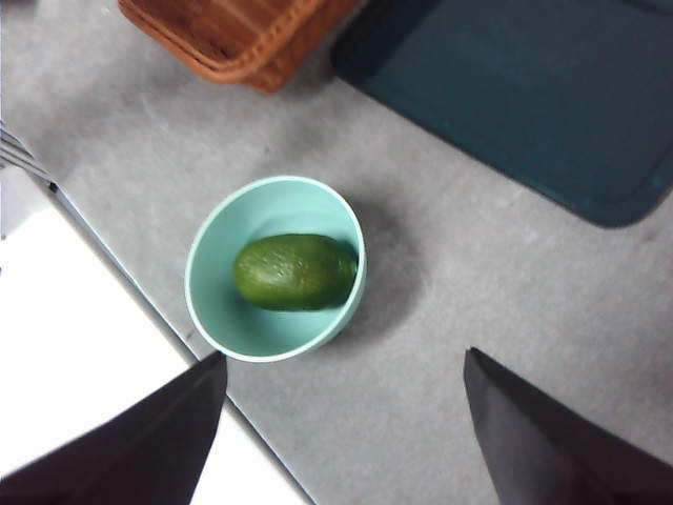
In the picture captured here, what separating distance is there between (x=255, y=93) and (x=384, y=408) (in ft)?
0.929

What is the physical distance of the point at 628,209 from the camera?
0.944ft

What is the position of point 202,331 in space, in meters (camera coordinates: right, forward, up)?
(-0.084, 0.281, -0.048)

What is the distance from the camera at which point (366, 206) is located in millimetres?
348

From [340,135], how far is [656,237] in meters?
0.225

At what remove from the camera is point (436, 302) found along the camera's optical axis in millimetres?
310

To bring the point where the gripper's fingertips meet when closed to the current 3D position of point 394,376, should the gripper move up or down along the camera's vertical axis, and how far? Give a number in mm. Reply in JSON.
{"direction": "down", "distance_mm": 51}

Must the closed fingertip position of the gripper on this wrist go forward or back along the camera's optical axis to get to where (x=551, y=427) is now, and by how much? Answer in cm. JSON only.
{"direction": "back", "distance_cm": 4.1}

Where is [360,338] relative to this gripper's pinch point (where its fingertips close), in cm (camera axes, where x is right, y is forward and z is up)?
(0.9, 19.5, -2.9)

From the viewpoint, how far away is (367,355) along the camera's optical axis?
314 mm

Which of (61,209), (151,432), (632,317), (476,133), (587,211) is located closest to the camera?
(151,432)

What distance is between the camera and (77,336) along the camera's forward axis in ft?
1.268

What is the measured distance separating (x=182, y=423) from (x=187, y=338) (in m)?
0.280

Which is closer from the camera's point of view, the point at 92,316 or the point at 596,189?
the point at 596,189

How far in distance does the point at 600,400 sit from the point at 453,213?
0.466ft

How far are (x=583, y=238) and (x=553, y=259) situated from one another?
0.022 metres

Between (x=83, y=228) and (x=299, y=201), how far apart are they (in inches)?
8.98

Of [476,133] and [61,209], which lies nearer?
[476,133]

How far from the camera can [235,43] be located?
432mm

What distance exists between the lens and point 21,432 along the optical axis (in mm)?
374

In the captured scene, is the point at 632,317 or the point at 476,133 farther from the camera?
the point at 476,133

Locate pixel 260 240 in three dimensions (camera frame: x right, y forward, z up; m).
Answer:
(-0.056, 0.312, 0.007)

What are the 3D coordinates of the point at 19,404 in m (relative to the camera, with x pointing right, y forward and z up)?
(-0.263, 0.383, -0.124)

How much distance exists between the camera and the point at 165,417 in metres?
0.089

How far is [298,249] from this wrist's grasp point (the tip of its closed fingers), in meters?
0.178

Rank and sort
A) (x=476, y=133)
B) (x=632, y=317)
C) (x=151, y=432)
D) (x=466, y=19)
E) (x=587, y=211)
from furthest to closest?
(x=466, y=19), (x=476, y=133), (x=587, y=211), (x=632, y=317), (x=151, y=432)

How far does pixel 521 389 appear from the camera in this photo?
98 mm
